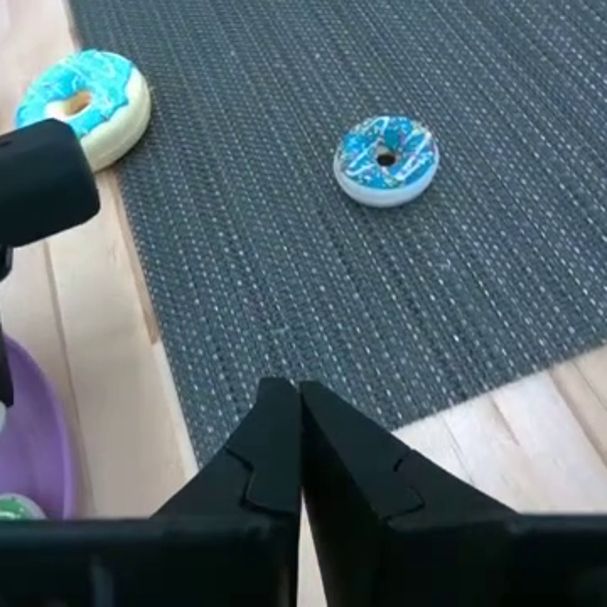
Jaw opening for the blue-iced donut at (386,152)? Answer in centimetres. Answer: 4.7
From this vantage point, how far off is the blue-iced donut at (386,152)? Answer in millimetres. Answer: 268
